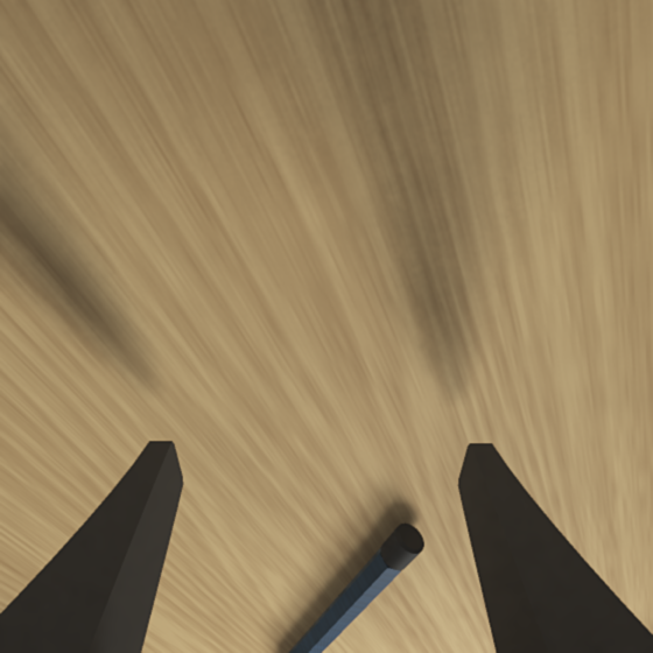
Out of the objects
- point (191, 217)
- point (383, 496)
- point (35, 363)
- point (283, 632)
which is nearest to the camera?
point (191, 217)

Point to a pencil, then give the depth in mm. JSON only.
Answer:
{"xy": [363, 588], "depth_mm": 164}

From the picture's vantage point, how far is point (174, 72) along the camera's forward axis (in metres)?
0.080

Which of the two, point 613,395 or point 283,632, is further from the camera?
point 283,632

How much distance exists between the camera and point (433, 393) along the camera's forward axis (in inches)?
4.81

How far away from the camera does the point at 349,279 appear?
103mm

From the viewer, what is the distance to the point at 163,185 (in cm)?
9.2

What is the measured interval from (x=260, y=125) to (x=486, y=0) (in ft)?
0.136

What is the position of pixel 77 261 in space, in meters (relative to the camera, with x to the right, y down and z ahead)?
(-0.053, -0.014, 0.101)

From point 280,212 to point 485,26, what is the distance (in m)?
0.047

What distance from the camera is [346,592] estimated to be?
0.172 metres

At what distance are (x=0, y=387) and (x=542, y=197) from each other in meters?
0.137

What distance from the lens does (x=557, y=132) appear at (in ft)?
0.279

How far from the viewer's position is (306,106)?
0.083m

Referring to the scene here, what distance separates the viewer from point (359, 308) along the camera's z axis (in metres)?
0.107

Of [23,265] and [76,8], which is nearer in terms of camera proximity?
[76,8]

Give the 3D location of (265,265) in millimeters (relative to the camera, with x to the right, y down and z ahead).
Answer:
(-13, -13, 101)
